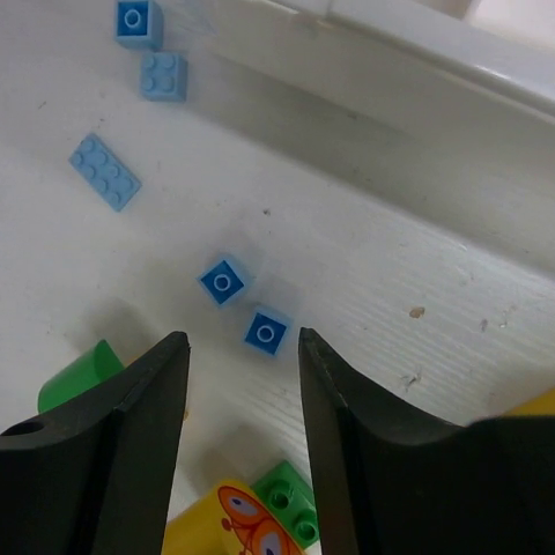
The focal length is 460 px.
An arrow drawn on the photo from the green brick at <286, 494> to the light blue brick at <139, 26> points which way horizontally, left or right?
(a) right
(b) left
b
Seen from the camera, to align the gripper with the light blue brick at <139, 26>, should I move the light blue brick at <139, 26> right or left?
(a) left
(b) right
b
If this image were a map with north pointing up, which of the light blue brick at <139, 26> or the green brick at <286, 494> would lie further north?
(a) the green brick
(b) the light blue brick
b
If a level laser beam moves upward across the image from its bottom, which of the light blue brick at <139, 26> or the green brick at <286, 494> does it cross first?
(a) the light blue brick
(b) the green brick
b
